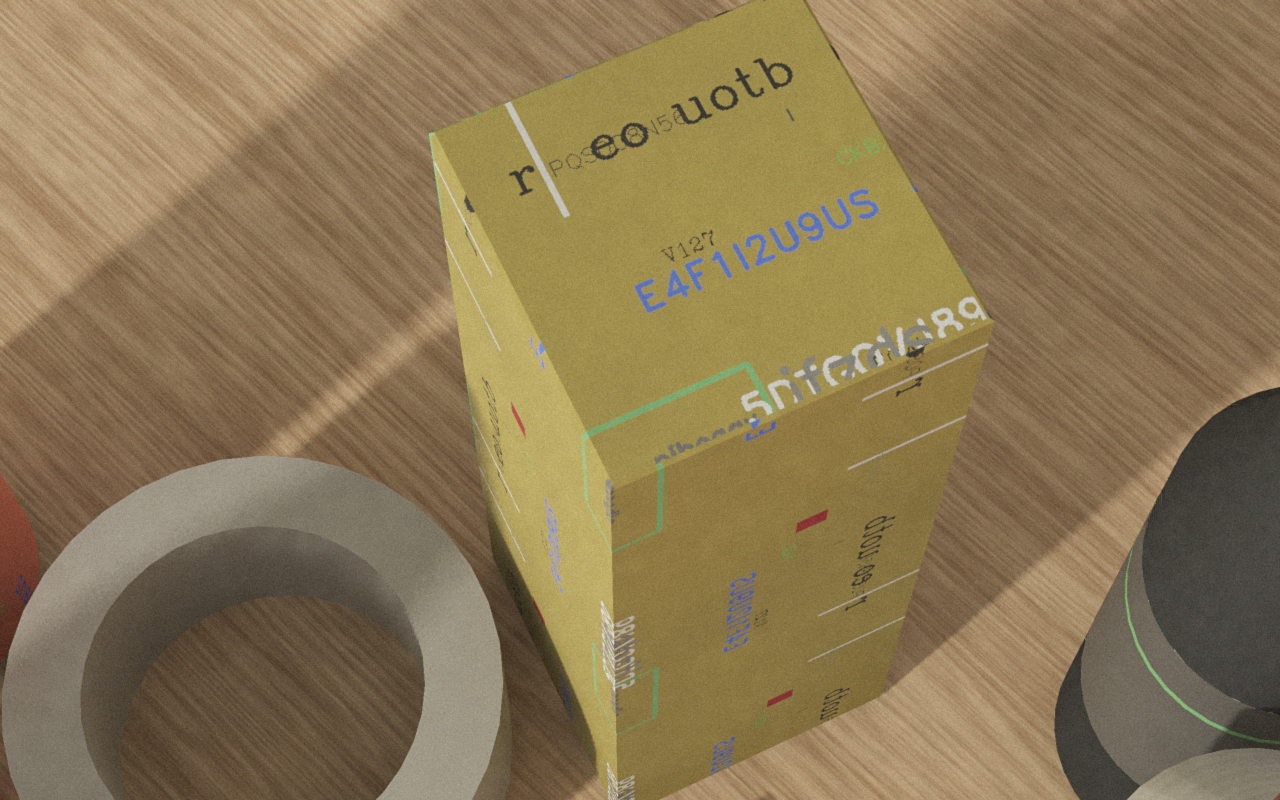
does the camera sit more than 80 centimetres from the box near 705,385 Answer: No.
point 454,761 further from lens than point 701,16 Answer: No.
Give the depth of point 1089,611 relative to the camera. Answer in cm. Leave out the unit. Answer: 61.9
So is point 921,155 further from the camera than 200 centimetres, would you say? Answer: No.
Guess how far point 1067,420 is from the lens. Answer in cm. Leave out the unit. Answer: 63.9
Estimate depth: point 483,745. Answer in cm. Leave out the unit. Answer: 55.6
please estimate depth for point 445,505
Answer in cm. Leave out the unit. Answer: 63.0
